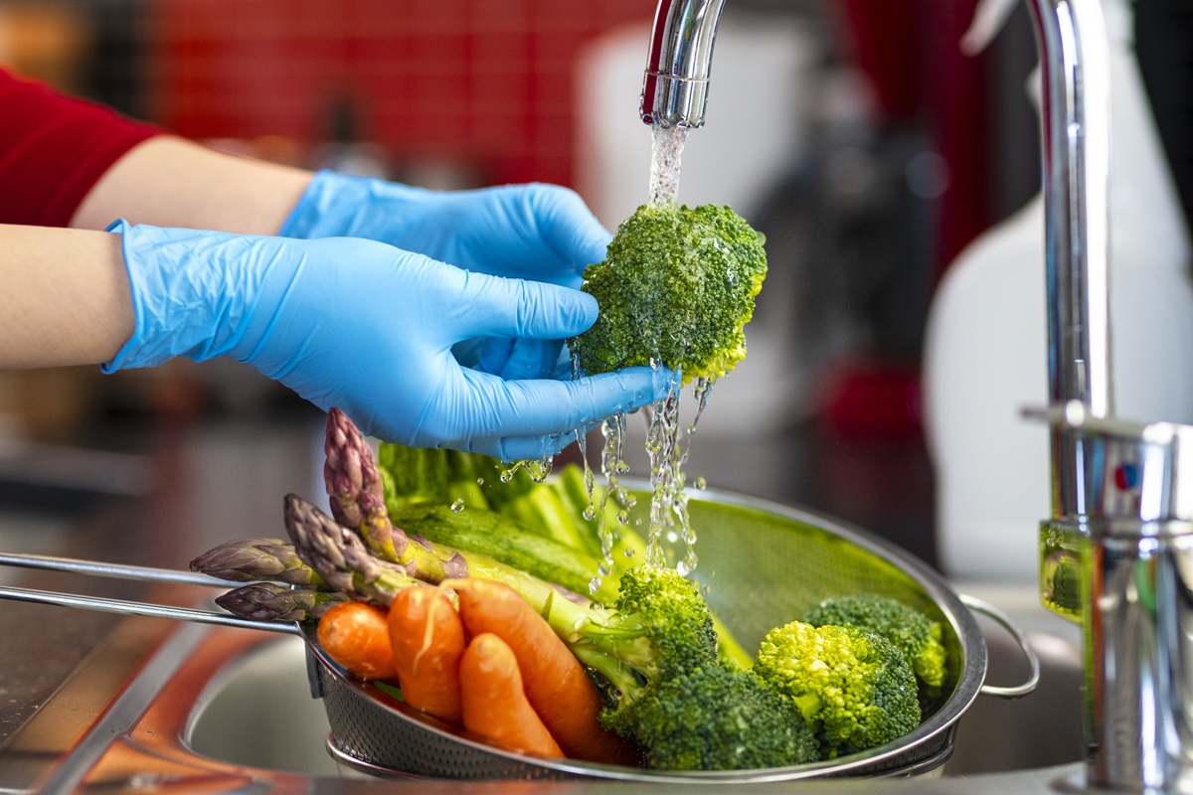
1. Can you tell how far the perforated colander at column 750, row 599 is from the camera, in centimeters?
76.6 centimeters
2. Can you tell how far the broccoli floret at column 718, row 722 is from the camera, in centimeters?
59.6 centimeters
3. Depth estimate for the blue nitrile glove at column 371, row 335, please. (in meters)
0.661 meters
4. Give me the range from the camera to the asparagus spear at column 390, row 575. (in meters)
0.621 meters
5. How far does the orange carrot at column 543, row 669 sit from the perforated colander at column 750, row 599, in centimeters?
16.5 centimeters
